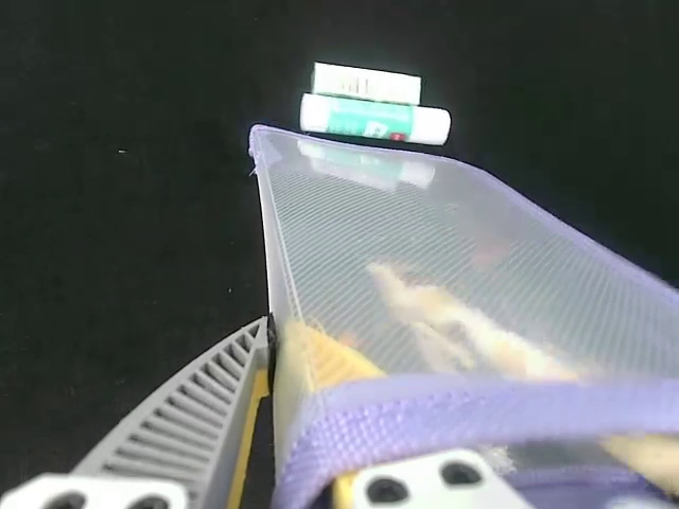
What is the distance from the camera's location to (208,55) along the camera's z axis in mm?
271

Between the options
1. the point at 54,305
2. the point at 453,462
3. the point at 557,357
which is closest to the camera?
the point at 453,462

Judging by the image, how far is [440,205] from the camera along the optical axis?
0.254 m

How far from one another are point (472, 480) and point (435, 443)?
1.0 centimetres

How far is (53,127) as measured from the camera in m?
0.255

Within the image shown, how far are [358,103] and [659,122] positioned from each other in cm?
19.9

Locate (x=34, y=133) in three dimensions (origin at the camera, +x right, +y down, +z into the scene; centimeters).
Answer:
(-15.4, -6.0, 25.4)

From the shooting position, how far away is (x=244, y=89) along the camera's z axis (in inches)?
10.70

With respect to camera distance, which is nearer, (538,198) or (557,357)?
(557,357)

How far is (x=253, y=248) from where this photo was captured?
26.4 centimetres

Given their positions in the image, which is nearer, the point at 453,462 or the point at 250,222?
the point at 453,462

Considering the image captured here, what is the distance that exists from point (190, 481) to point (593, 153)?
0.306 m

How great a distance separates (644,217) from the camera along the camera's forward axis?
11.77 inches

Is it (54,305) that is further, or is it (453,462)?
(54,305)

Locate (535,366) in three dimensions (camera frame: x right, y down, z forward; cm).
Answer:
(8.1, 4.6, 18.9)

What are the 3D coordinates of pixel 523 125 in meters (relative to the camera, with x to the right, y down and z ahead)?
(0.120, -0.075, 0.296)

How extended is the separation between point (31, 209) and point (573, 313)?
26.8cm

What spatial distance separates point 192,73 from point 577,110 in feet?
0.764

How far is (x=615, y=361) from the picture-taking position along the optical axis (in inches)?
7.74

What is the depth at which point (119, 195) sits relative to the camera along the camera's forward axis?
25.7 centimetres

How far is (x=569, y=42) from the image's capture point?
0.305 meters

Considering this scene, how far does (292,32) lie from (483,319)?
19.2 centimetres

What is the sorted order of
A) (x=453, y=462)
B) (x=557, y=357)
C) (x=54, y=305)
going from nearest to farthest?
(x=453, y=462) < (x=557, y=357) < (x=54, y=305)
